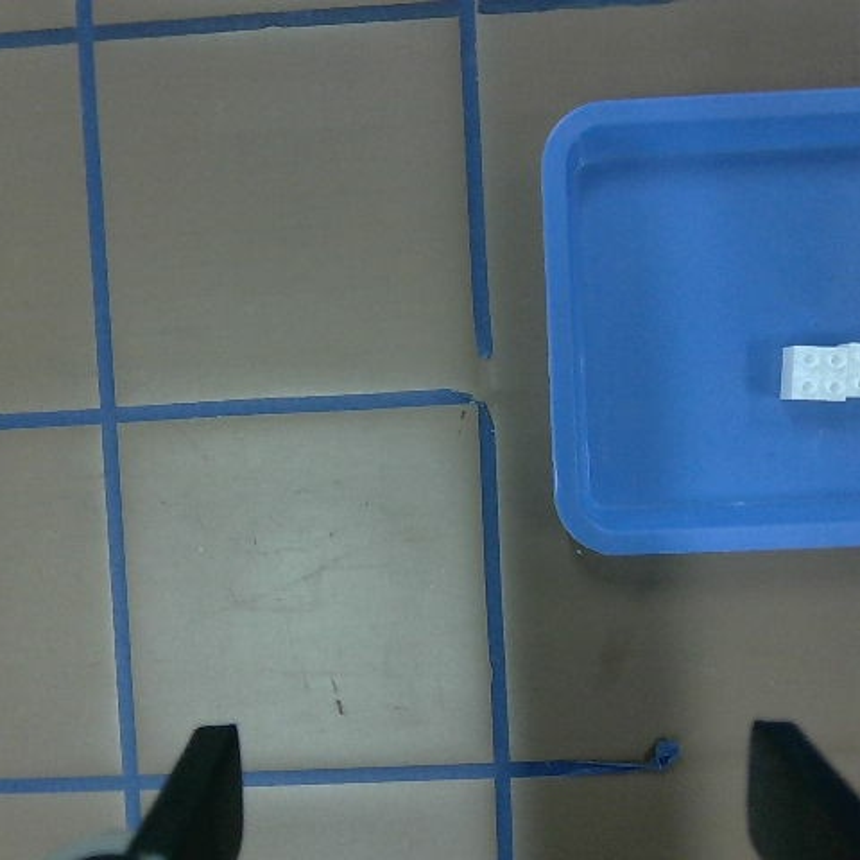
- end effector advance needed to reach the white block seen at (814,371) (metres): 0.345
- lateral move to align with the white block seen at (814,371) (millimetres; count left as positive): -211
